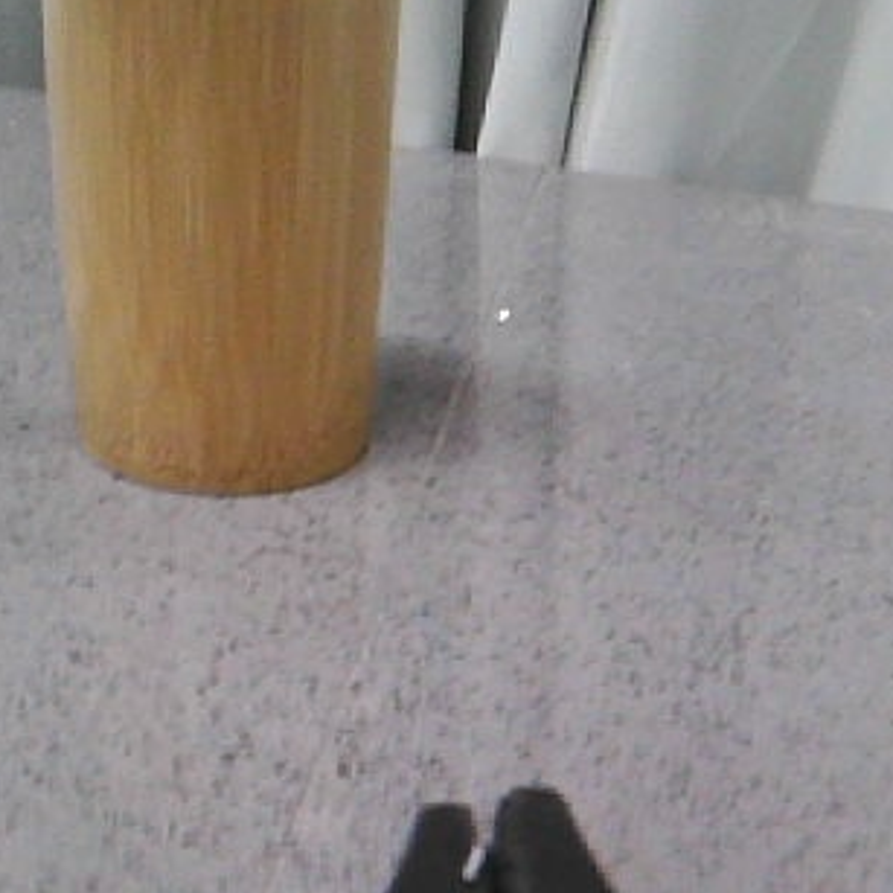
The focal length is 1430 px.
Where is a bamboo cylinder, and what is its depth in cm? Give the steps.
Pixel: (219, 199)
Edges: (56, 203), (385, 203)
Span in the image = 385 - 56 = 329 px
True span ≈ 7.7 cm
Distance = focal length × true span / span in the image = 1430 × 7.7 / 329 = 33.5 cm
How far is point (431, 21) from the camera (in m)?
0.651
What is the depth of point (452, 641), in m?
0.315
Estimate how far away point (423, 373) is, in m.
0.444
